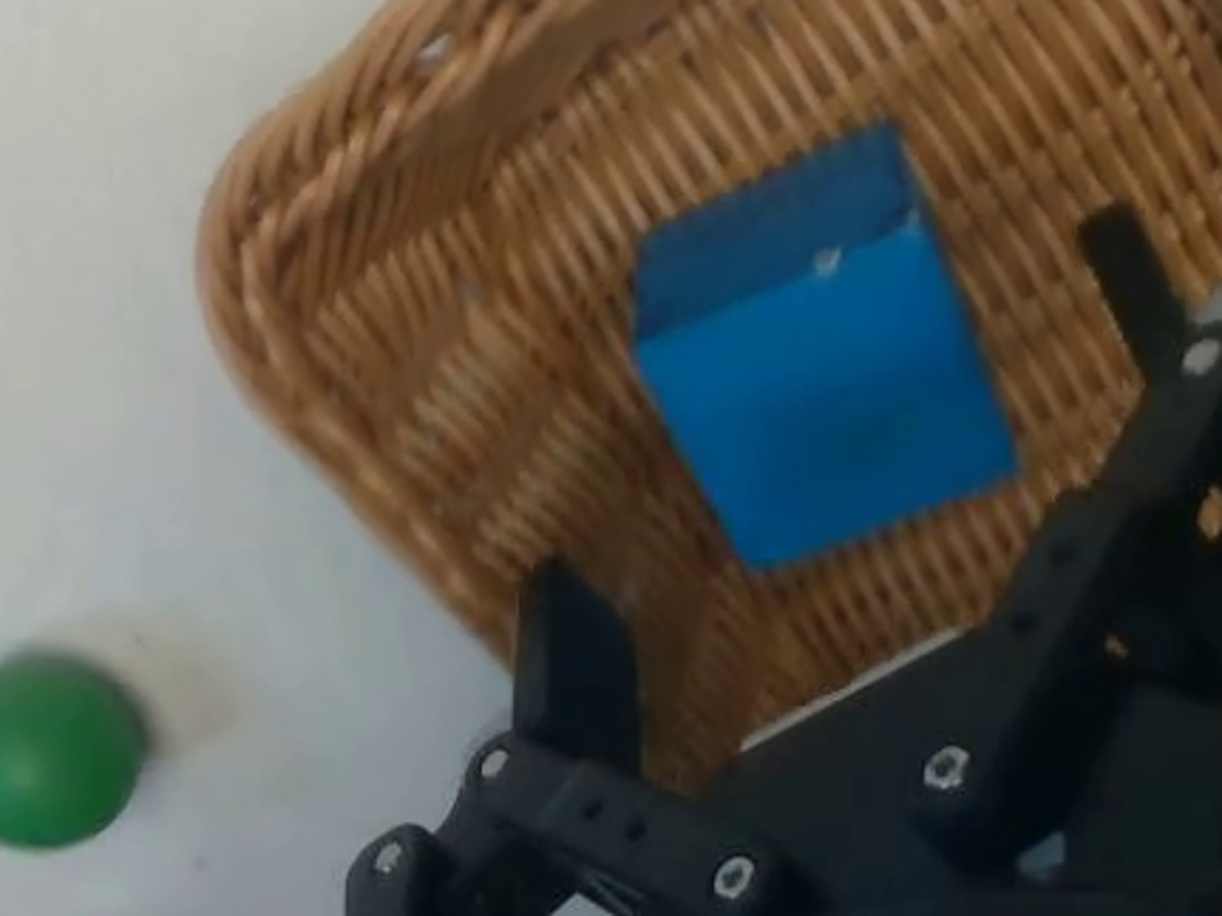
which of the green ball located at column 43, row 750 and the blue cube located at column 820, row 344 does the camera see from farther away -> The green ball is more distant.
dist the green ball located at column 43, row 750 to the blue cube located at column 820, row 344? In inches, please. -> Roughly 7.8 inches in a straight line.
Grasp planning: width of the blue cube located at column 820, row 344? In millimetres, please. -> 51 millimetres, roughly.
